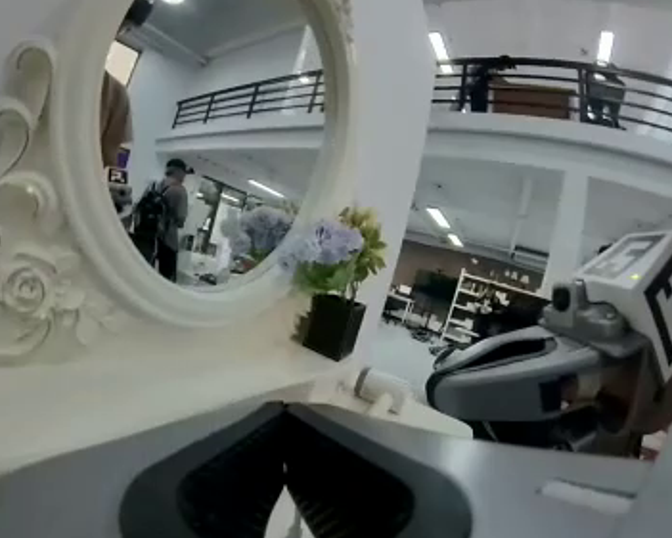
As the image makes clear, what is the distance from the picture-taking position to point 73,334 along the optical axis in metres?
0.24

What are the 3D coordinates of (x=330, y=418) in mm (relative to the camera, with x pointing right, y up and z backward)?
(-1, -51, -93)

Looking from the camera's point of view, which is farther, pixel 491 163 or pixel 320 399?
pixel 491 163

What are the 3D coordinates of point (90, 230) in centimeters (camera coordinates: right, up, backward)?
(-24.9, 3.9, -23.0)

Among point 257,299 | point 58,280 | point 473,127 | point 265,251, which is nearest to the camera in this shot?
point 58,280

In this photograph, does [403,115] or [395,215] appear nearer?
[403,115]

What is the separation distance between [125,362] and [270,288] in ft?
0.89

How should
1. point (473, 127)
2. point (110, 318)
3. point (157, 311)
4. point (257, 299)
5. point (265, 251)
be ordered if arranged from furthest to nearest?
1. point (473, 127)
2. point (265, 251)
3. point (257, 299)
4. point (157, 311)
5. point (110, 318)

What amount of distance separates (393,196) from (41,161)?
93.5cm

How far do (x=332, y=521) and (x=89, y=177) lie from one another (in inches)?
13.05

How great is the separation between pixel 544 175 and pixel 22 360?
12.561ft

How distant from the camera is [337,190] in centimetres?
60.4

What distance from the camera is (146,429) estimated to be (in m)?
0.21

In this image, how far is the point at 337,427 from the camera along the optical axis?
0.09 m

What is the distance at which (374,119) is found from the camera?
2.312 ft

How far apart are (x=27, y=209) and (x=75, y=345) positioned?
0.534 ft

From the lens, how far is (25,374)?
0.19 meters

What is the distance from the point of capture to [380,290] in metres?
1.09

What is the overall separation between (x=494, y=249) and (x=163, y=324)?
6638 mm

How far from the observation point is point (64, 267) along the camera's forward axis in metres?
0.22

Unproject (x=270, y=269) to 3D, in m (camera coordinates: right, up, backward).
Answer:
(-0.121, 0.000, -0.527)

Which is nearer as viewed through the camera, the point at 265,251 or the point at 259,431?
the point at 259,431

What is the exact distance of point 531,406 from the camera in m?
0.14
